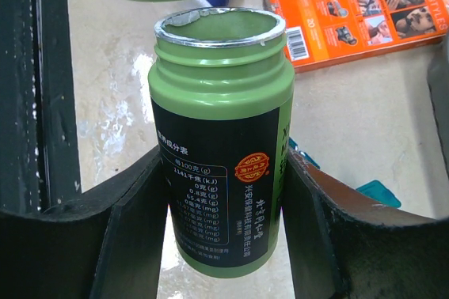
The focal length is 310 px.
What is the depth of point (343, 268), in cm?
6.8
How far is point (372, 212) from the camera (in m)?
0.069
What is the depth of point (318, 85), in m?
0.328
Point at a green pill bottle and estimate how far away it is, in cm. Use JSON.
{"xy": [221, 75], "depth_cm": 8.6}
